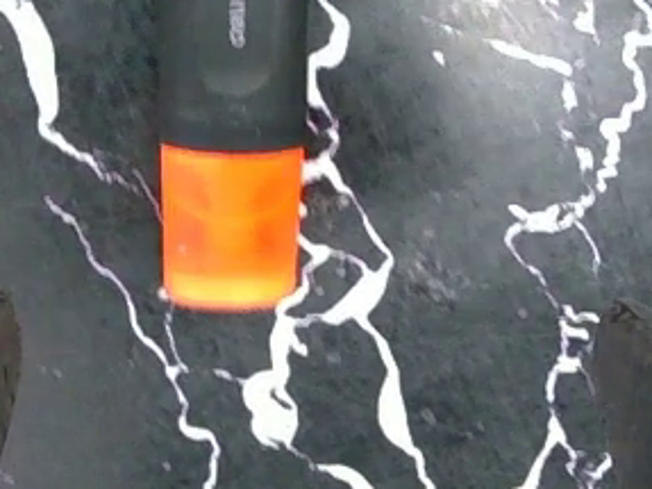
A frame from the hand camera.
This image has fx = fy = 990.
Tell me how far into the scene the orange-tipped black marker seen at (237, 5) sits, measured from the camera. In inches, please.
6.6 inches
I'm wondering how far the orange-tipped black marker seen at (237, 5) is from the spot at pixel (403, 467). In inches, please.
4.8 inches
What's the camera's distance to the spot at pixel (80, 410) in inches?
8.7 inches
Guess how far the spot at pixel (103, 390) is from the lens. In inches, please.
8.6 inches
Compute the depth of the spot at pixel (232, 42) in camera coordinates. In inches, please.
6.7 inches
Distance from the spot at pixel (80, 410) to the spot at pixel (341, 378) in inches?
2.3 inches
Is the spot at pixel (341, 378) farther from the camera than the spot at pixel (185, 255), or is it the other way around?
the spot at pixel (341, 378)
